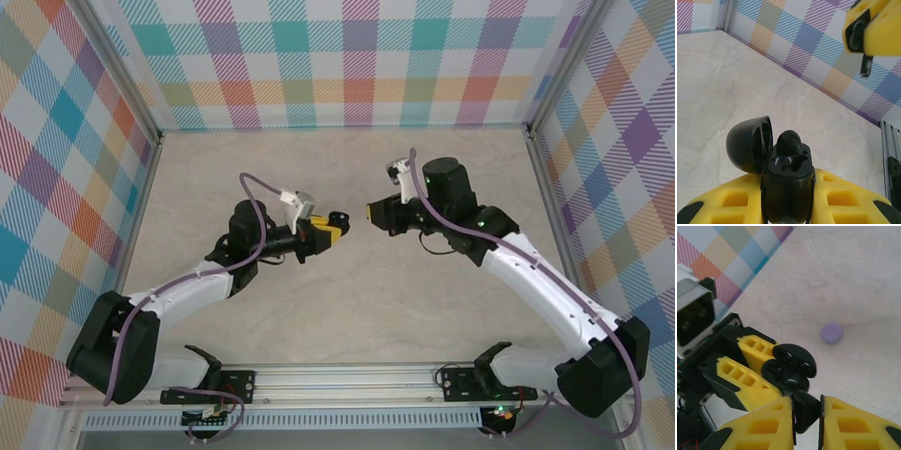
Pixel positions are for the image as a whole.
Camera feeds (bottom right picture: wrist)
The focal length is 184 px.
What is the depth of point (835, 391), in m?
0.358
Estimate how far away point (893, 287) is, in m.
0.402
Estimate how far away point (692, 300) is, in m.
0.136
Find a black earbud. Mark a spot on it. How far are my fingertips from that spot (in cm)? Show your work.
Where the fingertips would meet: pixel (808, 407), depth ≈ 9.3 cm
Black earbud: pixel (806, 410), depth ≈ 8.3 cm
Ahead = object depth − fingertip depth = 8.3 − 9.3 = -1.0 cm
Right of the fingertips ≈ -0.1 cm
Down from the fingertips ≈ -0.2 cm
Straight-line distance = √(ahead² + right² + down²) = √((-1.0)² + (-0.1)² + (-0.2)²) = 1.0 cm
